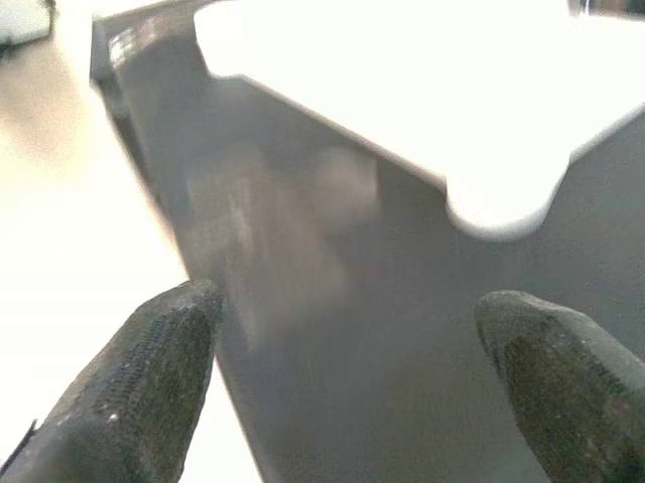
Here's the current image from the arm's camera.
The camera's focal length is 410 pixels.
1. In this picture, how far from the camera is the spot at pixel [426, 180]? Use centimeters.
24.4 centimeters
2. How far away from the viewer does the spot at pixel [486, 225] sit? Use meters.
0.214 meters
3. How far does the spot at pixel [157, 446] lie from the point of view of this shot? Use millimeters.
65 millimeters
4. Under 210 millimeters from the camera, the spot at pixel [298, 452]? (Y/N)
Y
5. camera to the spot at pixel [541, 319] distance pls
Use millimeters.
79 millimeters
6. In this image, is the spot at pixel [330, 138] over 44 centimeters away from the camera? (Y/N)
N
